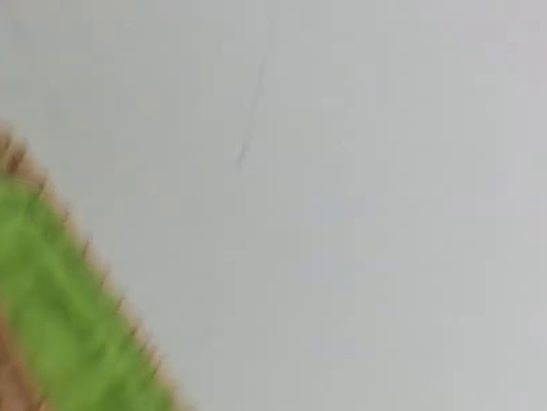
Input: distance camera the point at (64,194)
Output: around 74.8cm
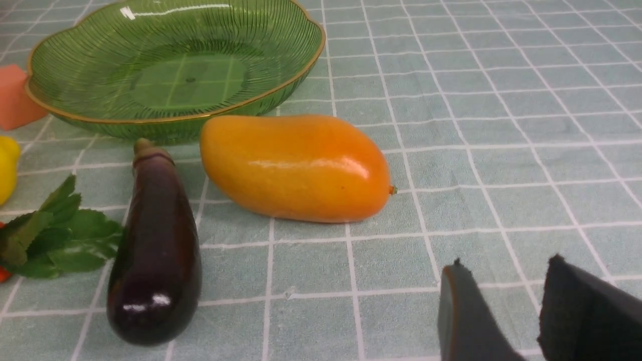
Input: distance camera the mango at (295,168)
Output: around 25.4cm
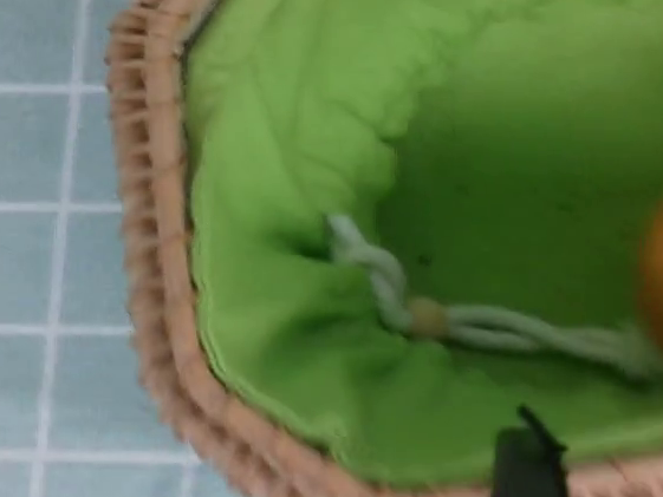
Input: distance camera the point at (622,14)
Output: around 32.3cm
